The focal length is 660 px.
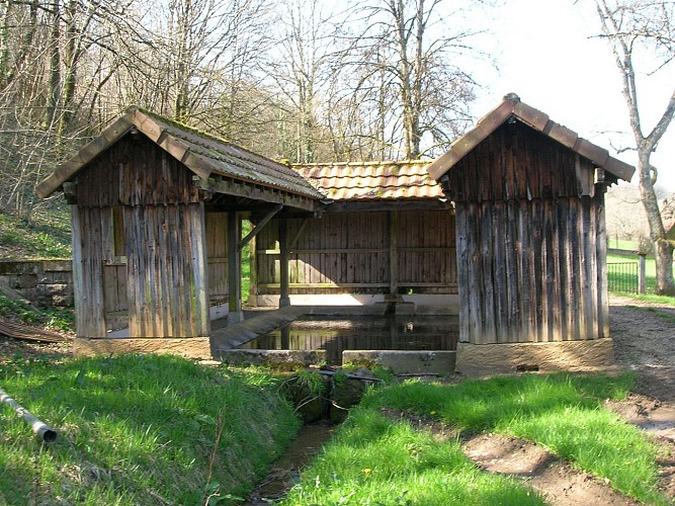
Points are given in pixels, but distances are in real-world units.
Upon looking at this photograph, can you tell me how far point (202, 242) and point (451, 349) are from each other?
14.1 ft

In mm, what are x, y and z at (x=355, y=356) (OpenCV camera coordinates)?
(261, 1485, 9398)

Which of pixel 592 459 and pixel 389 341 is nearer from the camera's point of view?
pixel 592 459

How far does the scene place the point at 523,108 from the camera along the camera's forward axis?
28.0ft

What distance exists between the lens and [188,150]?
866 cm

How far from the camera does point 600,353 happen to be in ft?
29.1

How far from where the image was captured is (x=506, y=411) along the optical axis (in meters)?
6.52

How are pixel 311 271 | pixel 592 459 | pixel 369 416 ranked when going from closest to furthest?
pixel 592 459 < pixel 369 416 < pixel 311 271

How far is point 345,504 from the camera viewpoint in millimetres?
4562

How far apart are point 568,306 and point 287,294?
7485 millimetres

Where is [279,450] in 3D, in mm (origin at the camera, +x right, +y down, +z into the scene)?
(-621, 2130, 7066)

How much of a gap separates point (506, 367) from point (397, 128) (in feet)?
53.8

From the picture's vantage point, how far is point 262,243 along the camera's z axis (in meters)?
15.9

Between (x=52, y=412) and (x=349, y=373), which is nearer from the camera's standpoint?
(x=52, y=412)

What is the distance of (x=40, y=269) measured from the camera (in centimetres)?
1277

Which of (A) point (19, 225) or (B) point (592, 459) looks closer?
(B) point (592, 459)

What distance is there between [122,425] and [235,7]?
1722cm

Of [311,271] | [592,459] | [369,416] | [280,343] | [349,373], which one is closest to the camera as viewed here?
[592,459]

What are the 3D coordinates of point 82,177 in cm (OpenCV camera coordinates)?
(-375, -111, 965)

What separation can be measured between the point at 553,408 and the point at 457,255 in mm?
3191

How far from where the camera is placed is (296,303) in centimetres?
1562

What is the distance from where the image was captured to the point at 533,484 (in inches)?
196

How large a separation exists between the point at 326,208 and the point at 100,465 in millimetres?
9623
